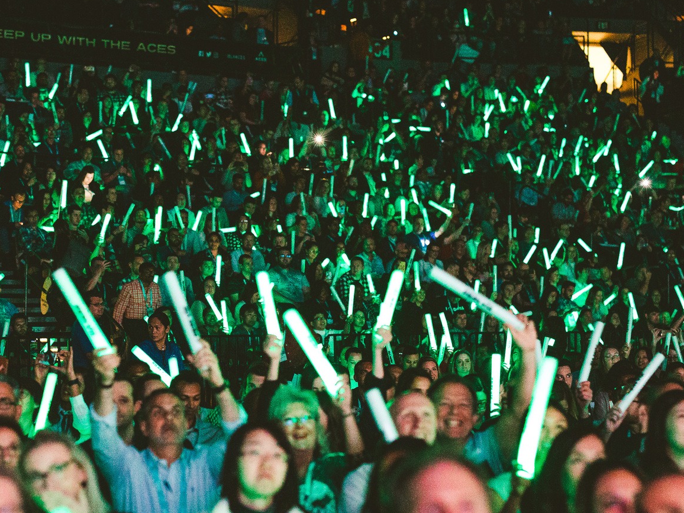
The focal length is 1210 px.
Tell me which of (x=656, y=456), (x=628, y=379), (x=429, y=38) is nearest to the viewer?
(x=656, y=456)

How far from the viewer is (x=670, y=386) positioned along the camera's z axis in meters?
6.77

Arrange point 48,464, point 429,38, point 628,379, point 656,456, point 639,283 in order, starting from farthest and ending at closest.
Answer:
point 429,38, point 639,283, point 628,379, point 656,456, point 48,464

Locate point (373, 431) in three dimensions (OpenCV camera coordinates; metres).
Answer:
(0.19, 1.06, 7.29)

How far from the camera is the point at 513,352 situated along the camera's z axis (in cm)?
1366

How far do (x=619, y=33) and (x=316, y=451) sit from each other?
23.6m

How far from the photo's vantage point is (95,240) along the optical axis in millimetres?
14039

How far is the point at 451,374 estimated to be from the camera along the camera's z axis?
6.47m

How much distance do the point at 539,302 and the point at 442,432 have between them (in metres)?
9.39

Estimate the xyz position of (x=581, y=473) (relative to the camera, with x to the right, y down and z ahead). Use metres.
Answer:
(0.87, 0.78, 4.39)

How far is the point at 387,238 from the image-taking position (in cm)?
1637

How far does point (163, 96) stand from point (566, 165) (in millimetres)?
6946

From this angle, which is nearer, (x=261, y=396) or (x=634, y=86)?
(x=261, y=396)

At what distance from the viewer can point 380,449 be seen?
188 inches

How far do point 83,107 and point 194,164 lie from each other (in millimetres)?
1900

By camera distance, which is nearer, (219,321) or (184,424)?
(184,424)

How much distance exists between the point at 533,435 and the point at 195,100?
15.1 m

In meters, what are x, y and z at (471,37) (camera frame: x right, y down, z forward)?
(2.57, -4.36, 24.32)

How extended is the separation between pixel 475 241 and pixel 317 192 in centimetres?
224

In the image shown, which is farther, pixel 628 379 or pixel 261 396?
pixel 628 379

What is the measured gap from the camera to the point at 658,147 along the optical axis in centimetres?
2143

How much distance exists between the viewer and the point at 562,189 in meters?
18.7

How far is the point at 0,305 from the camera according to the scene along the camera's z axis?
12.7m
